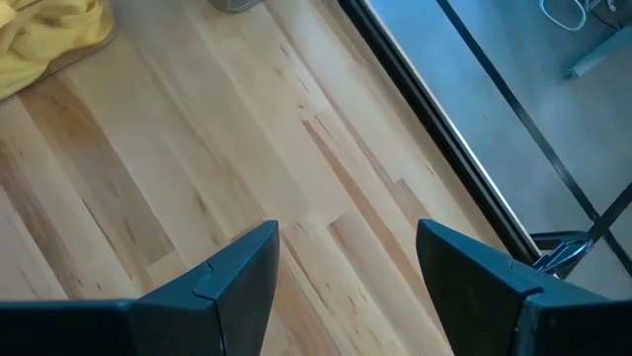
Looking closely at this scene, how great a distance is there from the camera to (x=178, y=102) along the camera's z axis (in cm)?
33.2

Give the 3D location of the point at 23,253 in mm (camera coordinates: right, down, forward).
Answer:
(-249, 63, 263)

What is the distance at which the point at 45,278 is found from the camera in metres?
0.26

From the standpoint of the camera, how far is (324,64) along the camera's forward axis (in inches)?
15.55

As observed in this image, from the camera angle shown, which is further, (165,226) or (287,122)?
(287,122)

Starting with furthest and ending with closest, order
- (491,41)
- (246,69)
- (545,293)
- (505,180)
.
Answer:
1. (491,41)
2. (505,180)
3. (246,69)
4. (545,293)

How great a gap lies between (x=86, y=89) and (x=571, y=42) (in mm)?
2533

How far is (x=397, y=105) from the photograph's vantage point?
0.41 metres

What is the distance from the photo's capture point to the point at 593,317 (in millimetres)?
45

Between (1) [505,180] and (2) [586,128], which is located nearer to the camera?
(1) [505,180]

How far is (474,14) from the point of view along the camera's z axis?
5.817 ft

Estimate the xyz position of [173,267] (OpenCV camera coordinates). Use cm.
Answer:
(-13.7, 8.2, 29.3)

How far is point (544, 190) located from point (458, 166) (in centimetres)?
153.0

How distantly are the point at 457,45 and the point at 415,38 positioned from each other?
255 millimetres

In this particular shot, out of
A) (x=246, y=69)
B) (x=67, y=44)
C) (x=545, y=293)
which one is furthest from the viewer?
(x=246, y=69)

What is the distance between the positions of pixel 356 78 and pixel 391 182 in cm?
13.8

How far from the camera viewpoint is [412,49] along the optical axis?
5.187 feet

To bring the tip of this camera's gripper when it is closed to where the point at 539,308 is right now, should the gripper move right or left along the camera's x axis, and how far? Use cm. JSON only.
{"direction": "right", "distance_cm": 2.7}

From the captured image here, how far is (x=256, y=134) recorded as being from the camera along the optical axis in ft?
1.14

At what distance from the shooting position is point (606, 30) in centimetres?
209.5

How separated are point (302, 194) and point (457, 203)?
7.83 inches

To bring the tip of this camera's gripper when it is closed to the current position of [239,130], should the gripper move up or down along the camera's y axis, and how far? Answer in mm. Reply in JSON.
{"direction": "up", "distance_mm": 70}

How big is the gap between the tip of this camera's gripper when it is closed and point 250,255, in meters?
0.04

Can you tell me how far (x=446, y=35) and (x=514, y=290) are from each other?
189.6cm

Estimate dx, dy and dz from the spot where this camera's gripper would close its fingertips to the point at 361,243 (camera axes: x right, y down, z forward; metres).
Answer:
(0.033, 0.053, 0.242)

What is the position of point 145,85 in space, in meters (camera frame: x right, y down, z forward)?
(-0.181, -0.095, 0.326)

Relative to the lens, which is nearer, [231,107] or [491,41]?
[231,107]
